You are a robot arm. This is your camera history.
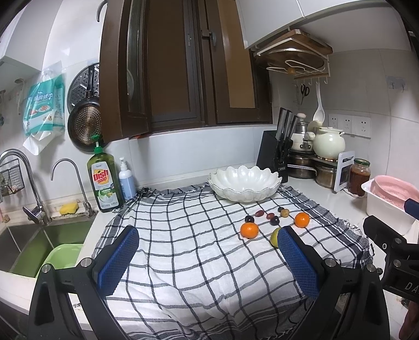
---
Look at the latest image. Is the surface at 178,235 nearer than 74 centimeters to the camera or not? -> yes
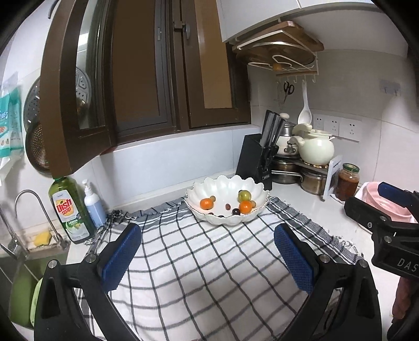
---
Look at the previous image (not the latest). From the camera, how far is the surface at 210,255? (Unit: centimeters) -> 34.3
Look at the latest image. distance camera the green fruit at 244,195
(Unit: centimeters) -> 55.4
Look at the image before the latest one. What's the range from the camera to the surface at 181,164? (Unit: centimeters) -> 74.1
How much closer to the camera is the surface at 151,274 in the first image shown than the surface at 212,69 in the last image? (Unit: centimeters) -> 35.7
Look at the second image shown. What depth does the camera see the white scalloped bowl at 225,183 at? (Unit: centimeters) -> 65.6
